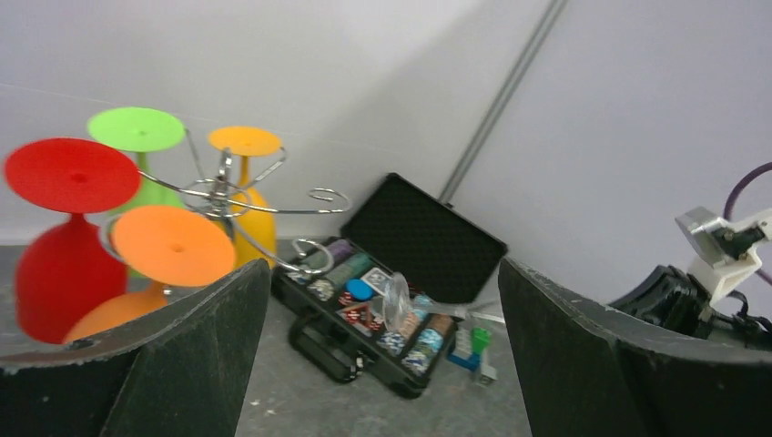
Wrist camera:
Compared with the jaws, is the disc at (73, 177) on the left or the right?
Left.
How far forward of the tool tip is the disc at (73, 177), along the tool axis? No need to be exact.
11 centimeters.
